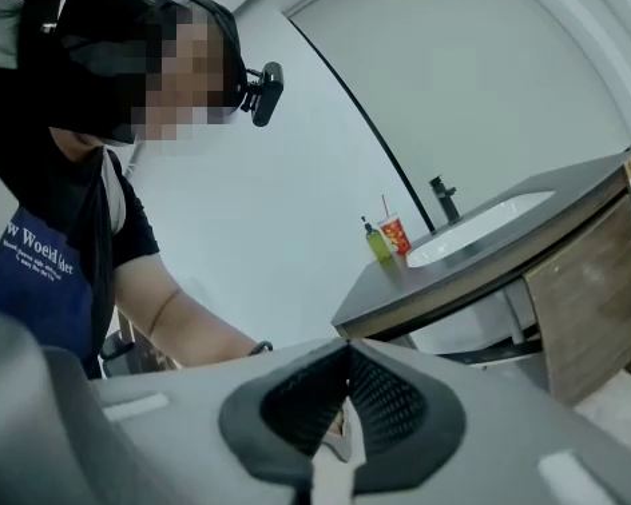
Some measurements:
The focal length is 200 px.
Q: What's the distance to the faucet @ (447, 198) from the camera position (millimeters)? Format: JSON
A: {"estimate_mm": 565}
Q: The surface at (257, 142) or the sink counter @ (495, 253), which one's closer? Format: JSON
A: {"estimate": "sink counter @ (495, 253)"}
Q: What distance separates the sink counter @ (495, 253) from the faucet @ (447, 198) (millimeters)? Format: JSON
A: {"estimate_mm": 382}
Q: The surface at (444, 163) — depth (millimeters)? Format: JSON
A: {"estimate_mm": 765}
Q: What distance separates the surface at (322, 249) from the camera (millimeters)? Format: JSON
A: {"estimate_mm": 969}
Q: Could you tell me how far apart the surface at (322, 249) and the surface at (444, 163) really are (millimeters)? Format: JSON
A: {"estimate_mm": 720}
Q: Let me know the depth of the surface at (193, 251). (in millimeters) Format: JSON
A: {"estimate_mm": 1416}
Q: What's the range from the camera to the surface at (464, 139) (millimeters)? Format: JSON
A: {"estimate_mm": 698}
